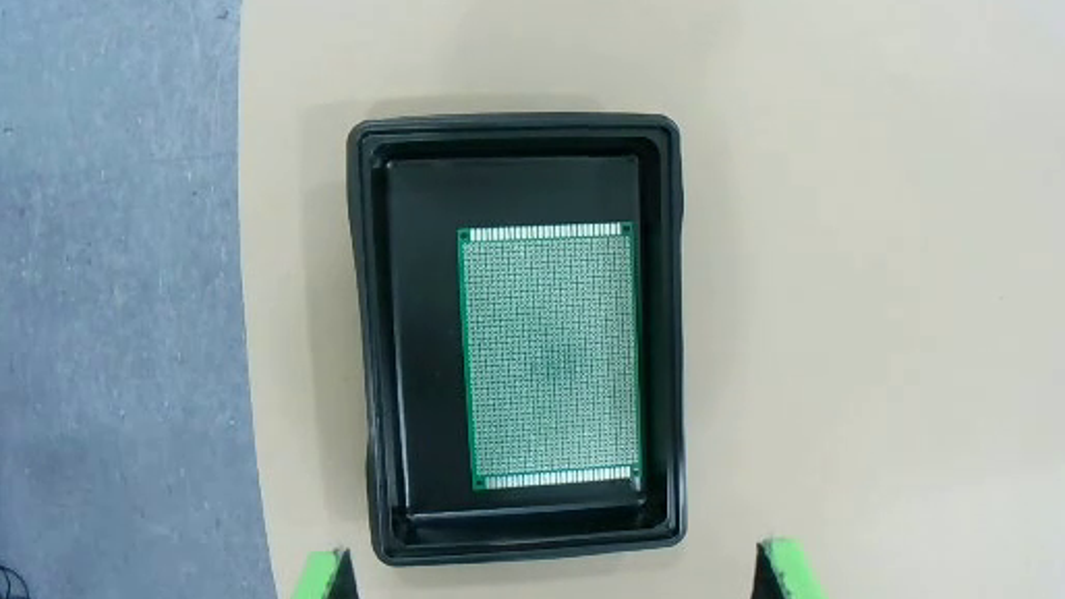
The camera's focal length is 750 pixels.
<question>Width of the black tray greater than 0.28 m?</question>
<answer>No</answer>
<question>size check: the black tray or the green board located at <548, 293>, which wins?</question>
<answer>The black tray</answer>
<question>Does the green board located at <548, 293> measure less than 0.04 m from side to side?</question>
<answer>No</answer>
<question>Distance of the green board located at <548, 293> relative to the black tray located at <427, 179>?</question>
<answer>About 0.07 m</answer>
